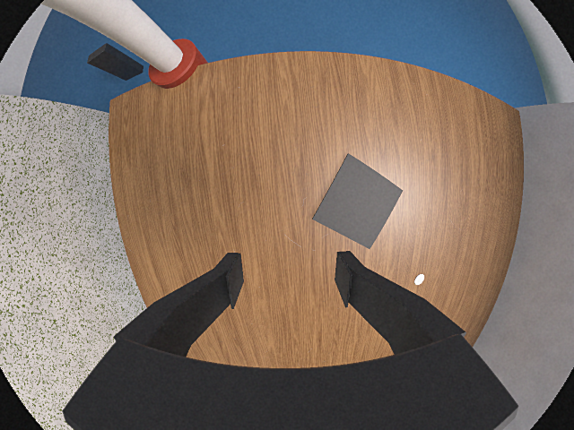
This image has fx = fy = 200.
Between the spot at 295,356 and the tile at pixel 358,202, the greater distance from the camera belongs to the spot at 295,356.
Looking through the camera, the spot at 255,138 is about twenty-seven centimetres away.
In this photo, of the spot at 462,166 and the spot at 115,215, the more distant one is the spot at 115,215.
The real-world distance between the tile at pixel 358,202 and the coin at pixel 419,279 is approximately twenty-one centimetres.
